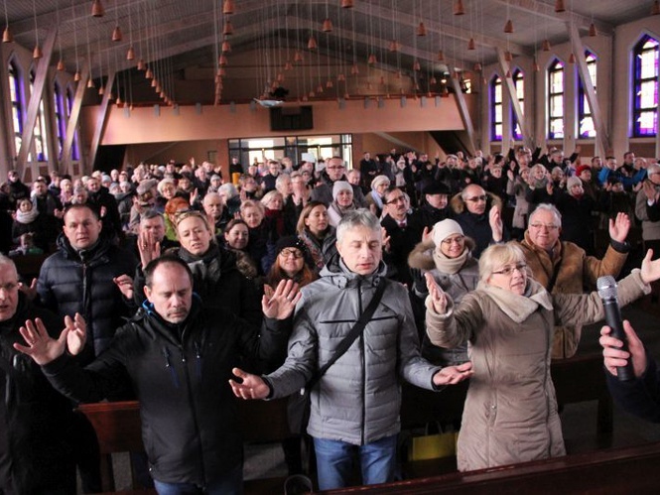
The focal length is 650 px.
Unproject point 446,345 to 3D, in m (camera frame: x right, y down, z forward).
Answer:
(0.47, 0.40, 2.60)

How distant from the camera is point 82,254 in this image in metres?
3.67

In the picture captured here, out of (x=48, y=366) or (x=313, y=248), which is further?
(x=313, y=248)

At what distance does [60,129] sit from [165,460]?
22.2m

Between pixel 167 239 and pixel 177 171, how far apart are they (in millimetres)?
9518

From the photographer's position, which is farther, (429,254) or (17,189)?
(17,189)

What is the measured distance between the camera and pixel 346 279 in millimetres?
2654

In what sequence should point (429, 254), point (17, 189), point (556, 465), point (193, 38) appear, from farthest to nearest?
1. point (193, 38)
2. point (17, 189)
3. point (429, 254)
4. point (556, 465)

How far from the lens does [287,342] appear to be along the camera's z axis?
8.75 ft

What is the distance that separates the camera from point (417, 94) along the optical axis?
2463 cm

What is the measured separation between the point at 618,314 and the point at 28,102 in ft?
65.1

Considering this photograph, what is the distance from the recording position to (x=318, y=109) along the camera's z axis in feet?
81.8

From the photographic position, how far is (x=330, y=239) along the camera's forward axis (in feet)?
14.7

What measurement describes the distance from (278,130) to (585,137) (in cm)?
1091

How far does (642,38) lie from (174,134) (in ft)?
51.2

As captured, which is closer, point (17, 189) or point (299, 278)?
point (299, 278)

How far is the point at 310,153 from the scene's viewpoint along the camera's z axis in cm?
2708

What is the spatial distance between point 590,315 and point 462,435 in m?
0.84

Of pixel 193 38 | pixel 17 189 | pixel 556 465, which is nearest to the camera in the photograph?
pixel 556 465

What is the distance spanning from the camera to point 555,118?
75.0 feet

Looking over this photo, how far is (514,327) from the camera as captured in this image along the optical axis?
266 cm

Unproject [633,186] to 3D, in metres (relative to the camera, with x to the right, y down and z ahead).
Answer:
(4.74, -0.95, 10.08)

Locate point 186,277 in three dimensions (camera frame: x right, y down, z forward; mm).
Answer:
(-570, 118, 2570)
